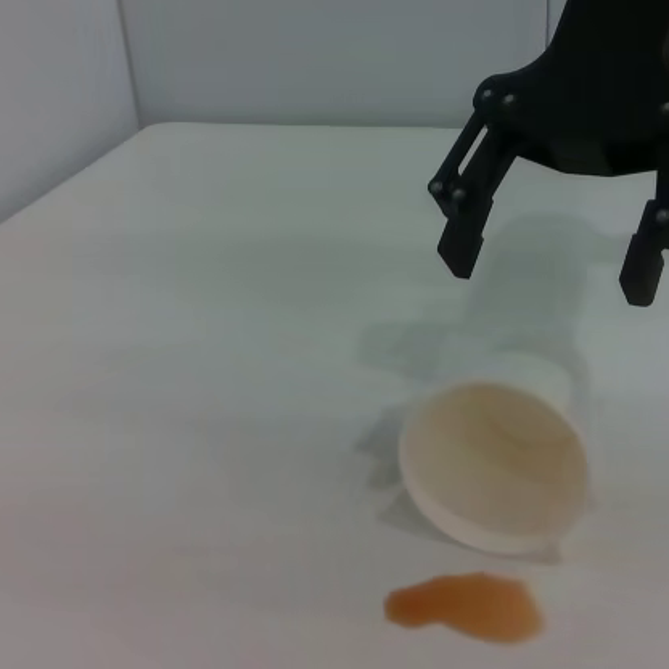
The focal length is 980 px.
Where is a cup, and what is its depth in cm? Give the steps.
Location: (492, 459)
Opposite edges: (401, 467), (586, 467)
Span in pixels = 586 - 401 = 185 px
Actual span: about 7.6 cm
Depth = focal length * actual span / span in pixels = 980 * 7.6 / 185 = 40.3 cm
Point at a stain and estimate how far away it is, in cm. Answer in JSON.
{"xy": [465, 605], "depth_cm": 35.1}
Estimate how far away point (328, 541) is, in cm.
38.5
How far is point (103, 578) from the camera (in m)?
0.37
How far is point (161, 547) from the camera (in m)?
0.39
